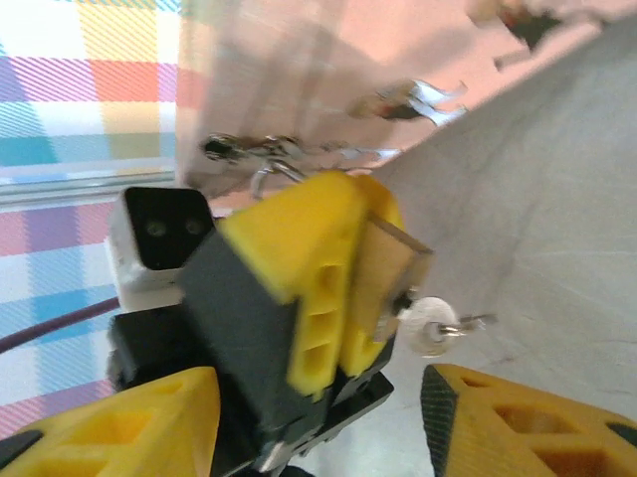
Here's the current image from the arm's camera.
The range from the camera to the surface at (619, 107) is 11.5cm.
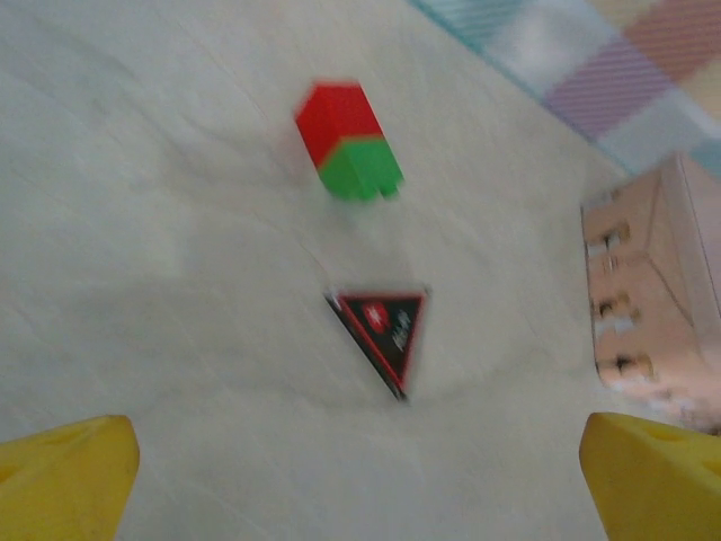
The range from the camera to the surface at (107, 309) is 17.8cm.
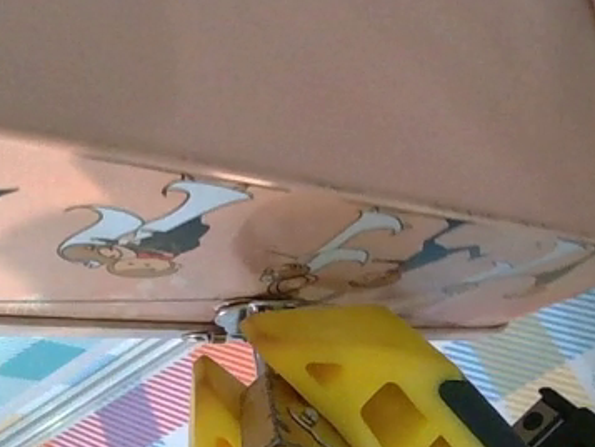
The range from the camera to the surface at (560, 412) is 16.5cm.
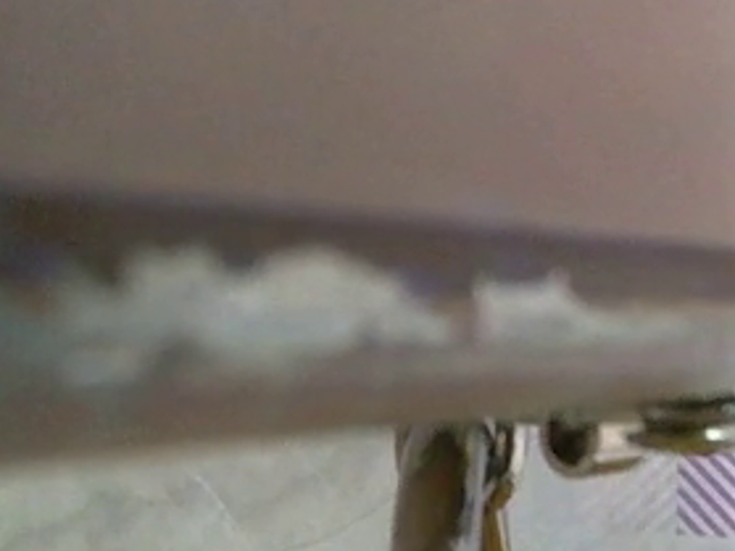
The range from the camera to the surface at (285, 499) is 21.4cm.
